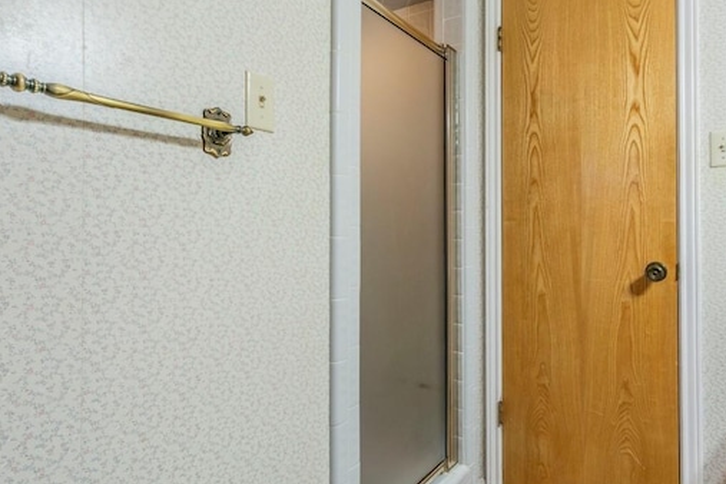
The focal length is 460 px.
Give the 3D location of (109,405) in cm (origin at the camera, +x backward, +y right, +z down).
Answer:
(-68, -37, 24)

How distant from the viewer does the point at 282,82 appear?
38.8 inches

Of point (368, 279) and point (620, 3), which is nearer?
point (368, 279)

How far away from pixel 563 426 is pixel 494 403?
0.83 feet

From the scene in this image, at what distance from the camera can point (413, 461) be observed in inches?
59.1

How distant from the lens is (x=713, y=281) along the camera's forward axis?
4.58 feet

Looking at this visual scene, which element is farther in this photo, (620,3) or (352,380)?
(620,3)

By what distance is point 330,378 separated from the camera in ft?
3.58

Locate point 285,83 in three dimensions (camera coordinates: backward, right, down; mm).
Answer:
(-993, -163, -335)

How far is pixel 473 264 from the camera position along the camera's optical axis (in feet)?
5.73

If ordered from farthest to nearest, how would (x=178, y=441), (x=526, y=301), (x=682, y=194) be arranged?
(x=526, y=301) → (x=682, y=194) → (x=178, y=441)

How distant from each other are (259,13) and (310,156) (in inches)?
11.8

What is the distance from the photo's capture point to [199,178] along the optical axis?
2.69 feet

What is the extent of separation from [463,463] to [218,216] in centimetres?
138

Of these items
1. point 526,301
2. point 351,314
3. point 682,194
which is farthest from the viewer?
point 526,301

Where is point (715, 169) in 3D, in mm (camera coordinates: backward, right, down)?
(-1393, 1087, -222)

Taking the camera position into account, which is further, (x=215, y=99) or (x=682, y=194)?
(x=682, y=194)

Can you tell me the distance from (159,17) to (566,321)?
1.51 metres

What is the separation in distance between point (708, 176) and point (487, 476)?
51.8 inches

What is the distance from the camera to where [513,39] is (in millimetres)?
1749

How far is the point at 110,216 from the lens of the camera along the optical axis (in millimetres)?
692

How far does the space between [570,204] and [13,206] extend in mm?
1567

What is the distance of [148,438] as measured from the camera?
2.41 ft
